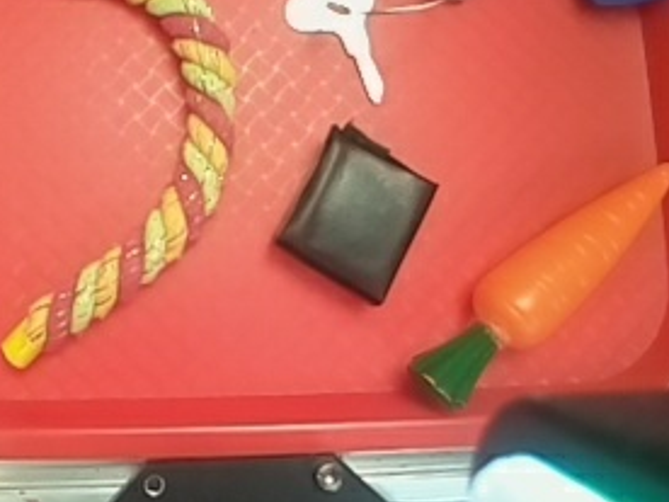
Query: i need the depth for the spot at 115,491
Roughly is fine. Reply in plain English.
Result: From the lens, the spot at 115,491 is about 27 cm away.
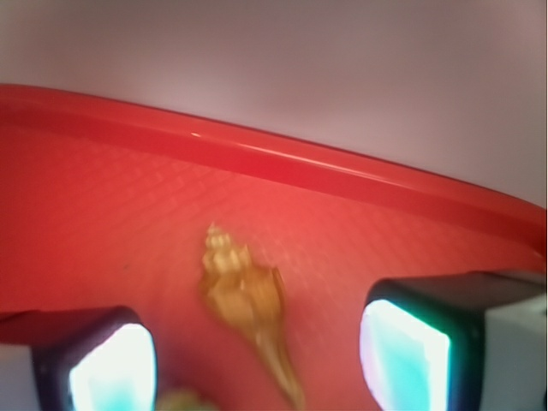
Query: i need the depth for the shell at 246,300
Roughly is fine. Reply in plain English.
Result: From the lens, the shell at 246,300 is about 12 cm away.
